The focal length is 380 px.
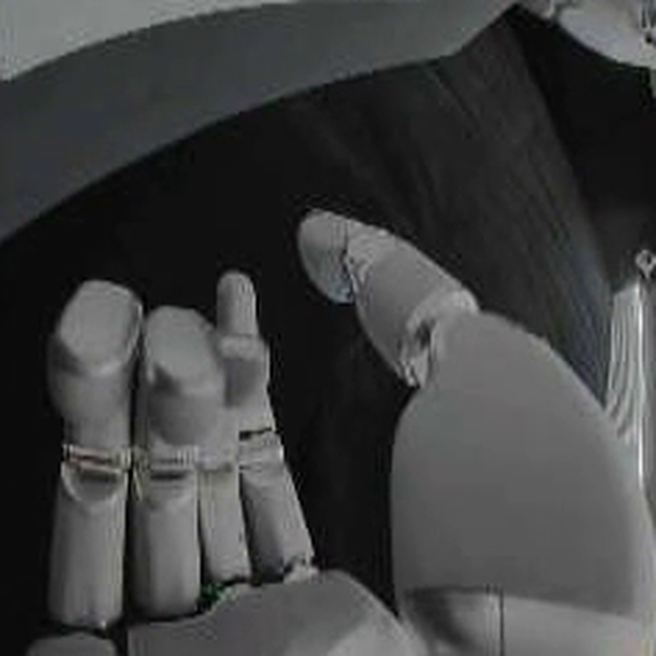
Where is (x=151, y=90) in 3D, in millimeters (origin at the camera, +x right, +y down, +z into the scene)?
(-113, -126, 213)

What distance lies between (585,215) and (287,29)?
9.127 ft

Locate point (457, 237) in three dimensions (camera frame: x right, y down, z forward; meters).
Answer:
(0.427, -0.243, 1.200)

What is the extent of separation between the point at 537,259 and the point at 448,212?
0.748 meters

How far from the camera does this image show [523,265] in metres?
1.521

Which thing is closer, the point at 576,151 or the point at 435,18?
the point at 435,18

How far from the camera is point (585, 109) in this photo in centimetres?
202.8

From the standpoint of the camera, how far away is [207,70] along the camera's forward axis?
241 millimetres

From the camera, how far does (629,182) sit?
2.134m

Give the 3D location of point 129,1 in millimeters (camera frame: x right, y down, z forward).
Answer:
(-88, -120, 133)

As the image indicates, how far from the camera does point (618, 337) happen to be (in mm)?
2452

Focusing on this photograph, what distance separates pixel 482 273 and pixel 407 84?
1.897 ft

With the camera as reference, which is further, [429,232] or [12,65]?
[429,232]

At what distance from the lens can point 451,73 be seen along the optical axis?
1.313 m

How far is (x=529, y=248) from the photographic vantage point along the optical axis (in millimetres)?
1584

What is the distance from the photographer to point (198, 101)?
269mm

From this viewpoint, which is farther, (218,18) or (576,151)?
(576,151)

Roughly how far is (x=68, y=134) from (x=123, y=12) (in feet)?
0.259

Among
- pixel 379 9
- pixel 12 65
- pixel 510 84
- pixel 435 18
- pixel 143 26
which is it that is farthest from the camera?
pixel 510 84

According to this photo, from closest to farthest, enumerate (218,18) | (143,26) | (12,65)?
1. (12,65)
2. (143,26)
3. (218,18)

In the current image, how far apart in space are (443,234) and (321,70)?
852 millimetres

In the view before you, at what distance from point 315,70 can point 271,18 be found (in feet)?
0.467

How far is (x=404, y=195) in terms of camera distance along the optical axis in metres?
1.046
